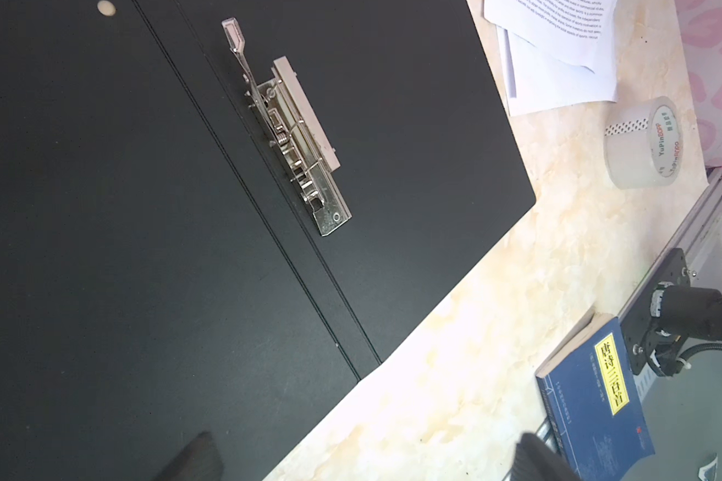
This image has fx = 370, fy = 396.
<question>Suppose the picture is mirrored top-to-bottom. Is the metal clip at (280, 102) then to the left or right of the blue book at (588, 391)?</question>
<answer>left</answer>
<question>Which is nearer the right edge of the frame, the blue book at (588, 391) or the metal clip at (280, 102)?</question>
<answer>the blue book</answer>
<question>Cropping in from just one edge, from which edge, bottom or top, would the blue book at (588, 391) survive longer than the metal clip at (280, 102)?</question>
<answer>top</answer>
